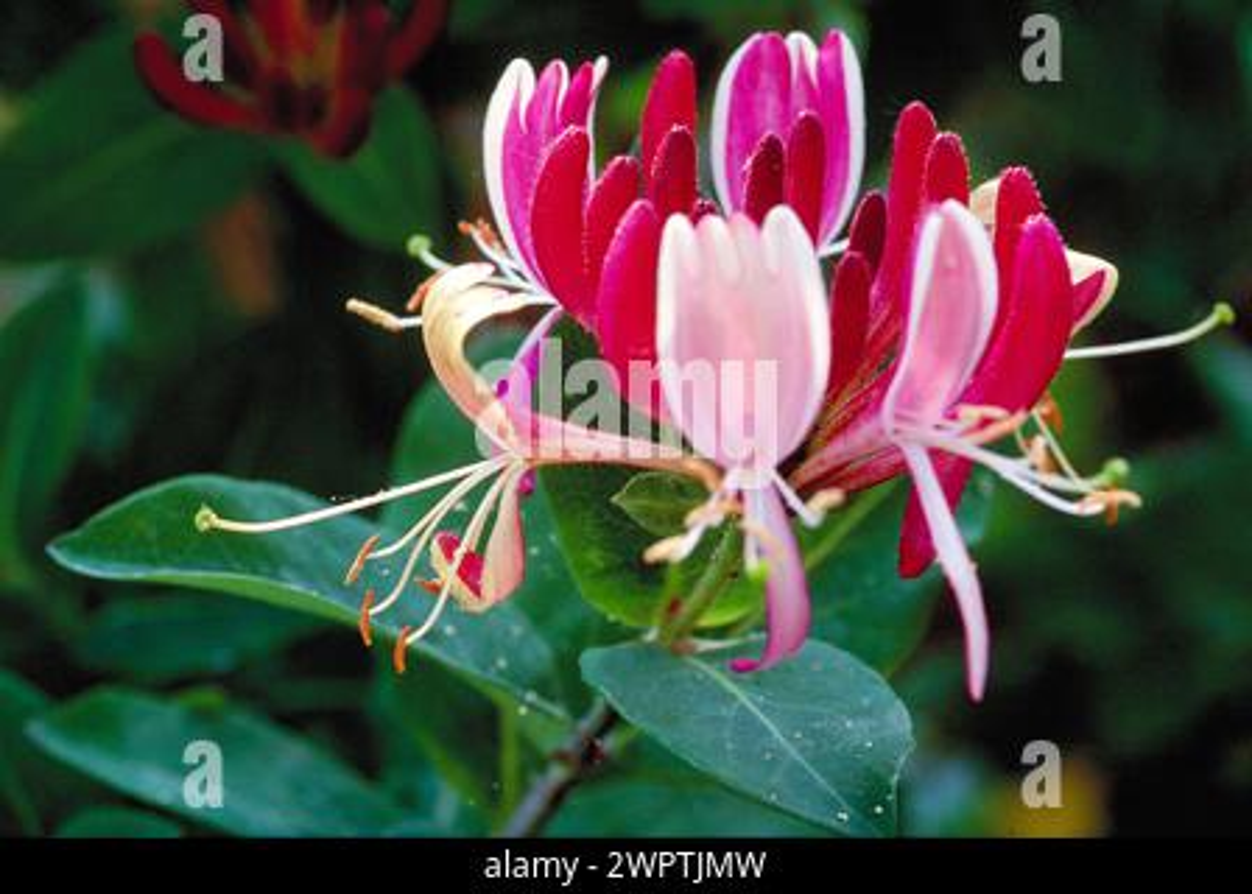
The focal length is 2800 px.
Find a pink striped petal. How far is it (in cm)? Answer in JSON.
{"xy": [741, 336], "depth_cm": 16.7}
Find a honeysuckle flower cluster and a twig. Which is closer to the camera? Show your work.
Honeysuckle flower cluster: pixel (769, 308), depth ≈ 16.7 cm
Twig: pixel (563, 775), depth ≈ 21.0 cm
Comparison: 16.7 < 21.0
Closer to the camera: honeysuckle flower cluster
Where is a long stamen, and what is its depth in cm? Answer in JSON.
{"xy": [331, 509], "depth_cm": 19.0}
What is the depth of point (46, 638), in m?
0.28
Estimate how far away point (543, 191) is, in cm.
18.1
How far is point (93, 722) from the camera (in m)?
0.23
